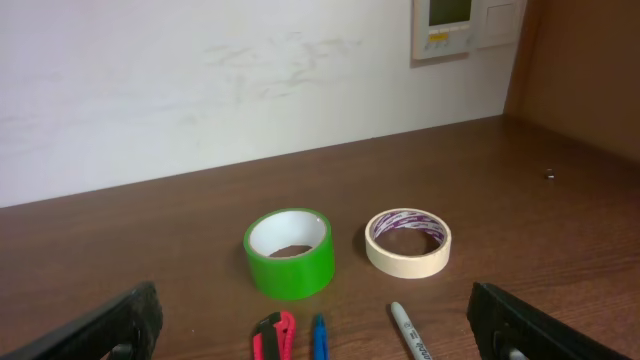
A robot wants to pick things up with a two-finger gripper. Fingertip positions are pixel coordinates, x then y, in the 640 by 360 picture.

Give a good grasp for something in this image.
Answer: [[428, 246], [459, 249]]

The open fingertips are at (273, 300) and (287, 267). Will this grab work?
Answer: Yes

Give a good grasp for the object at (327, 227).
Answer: [[252, 285], [341, 263]]

